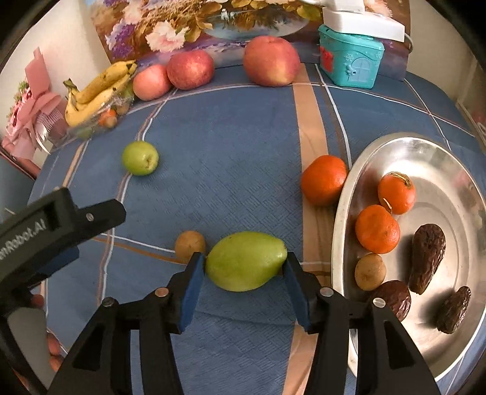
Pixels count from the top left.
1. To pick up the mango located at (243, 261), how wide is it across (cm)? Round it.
about 5 centimeters
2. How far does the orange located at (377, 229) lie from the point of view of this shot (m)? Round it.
about 0.10 meters
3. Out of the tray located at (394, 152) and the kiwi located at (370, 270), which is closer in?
the kiwi
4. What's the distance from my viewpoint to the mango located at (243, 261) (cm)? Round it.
about 10 centimeters
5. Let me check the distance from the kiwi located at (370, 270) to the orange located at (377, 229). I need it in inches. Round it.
about 1 inch
